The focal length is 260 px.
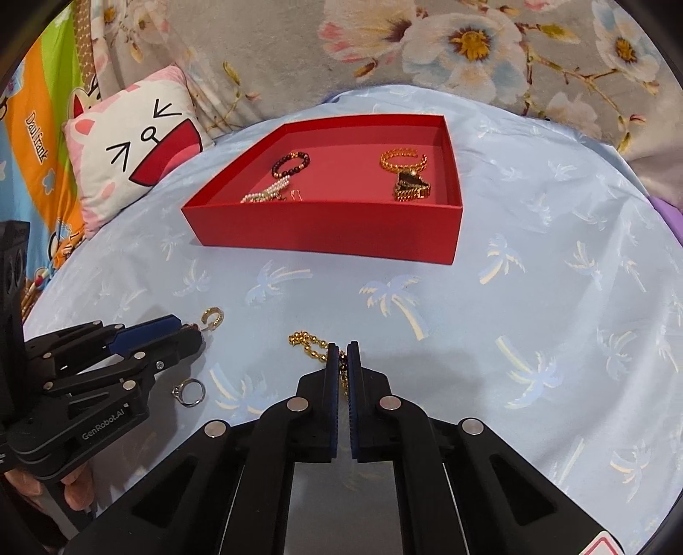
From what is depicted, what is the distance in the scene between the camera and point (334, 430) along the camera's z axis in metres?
0.072

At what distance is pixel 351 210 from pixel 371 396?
120mm

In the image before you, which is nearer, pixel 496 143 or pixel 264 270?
pixel 264 270

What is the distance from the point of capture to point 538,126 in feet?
0.910

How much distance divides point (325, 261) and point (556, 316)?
176 mm

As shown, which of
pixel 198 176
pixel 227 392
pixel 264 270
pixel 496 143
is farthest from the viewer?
pixel 198 176

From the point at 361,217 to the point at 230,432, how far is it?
145 millimetres

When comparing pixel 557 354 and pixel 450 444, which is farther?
pixel 557 354

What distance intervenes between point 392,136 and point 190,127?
0.455m

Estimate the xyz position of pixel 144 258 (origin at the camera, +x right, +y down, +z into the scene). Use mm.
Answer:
(-245, -36, 259)

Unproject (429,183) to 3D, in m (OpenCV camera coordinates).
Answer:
(0.091, -0.109, 0.254)

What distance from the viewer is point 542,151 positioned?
250 millimetres

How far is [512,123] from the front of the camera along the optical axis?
288 millimetres

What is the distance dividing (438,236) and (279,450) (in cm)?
15.3

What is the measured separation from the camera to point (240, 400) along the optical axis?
0.136 m

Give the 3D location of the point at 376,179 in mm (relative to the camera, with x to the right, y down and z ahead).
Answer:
(37, -120, 276)

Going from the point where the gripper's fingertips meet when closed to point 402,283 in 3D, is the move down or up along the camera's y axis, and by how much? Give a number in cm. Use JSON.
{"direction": "up", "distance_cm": 3.9}

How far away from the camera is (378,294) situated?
17.4 centimetres

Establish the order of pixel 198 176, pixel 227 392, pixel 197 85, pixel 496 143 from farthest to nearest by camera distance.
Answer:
1. pixel 197 85
2. pixel 198 176
3. pixel 496 143
4. pixel 227 392

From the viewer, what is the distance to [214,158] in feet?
1.359

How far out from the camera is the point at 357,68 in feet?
1.177

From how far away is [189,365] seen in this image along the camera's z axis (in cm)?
15.5

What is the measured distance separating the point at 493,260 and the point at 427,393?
0.382 ft

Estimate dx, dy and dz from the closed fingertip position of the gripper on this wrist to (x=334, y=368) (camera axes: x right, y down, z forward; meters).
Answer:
(-0.005, -0.004, -0.026)

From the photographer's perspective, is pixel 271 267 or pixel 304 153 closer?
pixel 271 267

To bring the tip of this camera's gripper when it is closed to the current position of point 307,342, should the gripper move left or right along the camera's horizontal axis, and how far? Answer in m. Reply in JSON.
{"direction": "left", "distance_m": 0.023}

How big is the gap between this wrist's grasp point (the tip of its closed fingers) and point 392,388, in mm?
30
